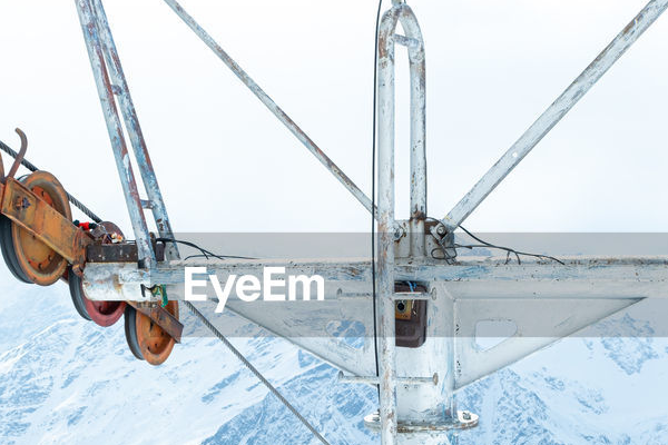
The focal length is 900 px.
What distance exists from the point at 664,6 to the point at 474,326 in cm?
272

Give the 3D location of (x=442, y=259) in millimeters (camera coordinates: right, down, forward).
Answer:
(794, 277, 6544)

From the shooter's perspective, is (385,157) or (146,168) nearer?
(385,157)

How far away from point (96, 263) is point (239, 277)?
1.27m

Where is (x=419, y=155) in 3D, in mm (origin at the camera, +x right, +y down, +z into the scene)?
(667, -517, 7054)

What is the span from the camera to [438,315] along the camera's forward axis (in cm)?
664

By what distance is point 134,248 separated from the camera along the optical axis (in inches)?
283

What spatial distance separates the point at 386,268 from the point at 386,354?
585 millimetres

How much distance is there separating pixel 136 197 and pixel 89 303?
96 centimetres

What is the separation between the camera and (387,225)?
6074 millimetres

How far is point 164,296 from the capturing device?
7.04 metres

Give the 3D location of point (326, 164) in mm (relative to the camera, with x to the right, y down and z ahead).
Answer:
(-55, -472, 7475)

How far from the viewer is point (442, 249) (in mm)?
6708

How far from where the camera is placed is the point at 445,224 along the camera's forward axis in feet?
22.0

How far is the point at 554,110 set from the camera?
6.47 meters

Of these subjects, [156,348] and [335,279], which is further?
[156,348]

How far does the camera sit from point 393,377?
621 cm

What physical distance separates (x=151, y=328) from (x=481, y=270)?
305 cm

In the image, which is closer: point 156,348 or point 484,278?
point 484,278

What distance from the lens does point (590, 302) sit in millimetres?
6443

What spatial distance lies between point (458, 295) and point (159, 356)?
9.36 feet
